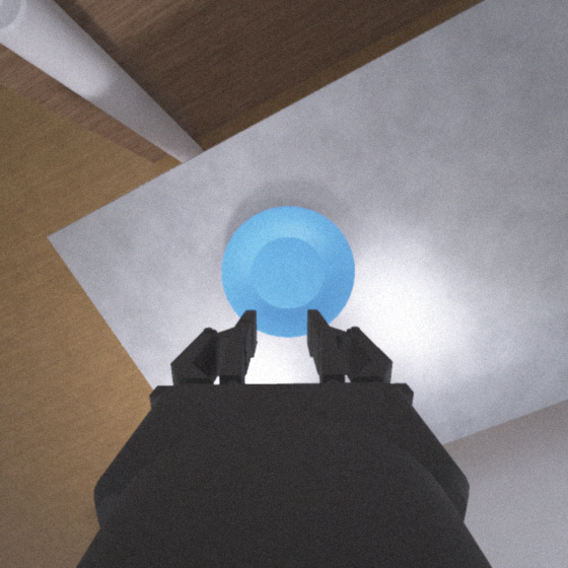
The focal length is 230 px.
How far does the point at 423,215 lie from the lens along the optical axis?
355mm

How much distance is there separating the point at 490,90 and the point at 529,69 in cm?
5.4

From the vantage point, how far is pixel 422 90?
31.7 cm

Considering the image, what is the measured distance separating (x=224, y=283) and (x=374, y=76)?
1.164 ft

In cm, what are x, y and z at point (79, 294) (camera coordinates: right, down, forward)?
(-91.1, 4.7, 103.1)

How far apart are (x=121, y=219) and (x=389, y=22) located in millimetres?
1042

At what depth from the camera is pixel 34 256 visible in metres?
0.991

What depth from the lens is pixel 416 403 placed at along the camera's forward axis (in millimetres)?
432

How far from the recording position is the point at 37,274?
1009mm

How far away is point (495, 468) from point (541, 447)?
0.094m

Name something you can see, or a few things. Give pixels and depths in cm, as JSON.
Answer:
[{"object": "plate", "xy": [288, 270], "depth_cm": 36.9}]

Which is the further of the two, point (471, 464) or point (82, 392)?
point (82, 392)

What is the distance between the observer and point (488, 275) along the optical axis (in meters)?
0.377

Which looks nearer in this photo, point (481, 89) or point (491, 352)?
point (481, 89)

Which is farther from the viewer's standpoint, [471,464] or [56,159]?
[56,159]

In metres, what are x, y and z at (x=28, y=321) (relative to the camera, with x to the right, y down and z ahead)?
(-1.167, 0.169, 1.059)

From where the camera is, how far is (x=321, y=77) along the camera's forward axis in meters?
0.846

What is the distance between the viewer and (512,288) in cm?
38.2
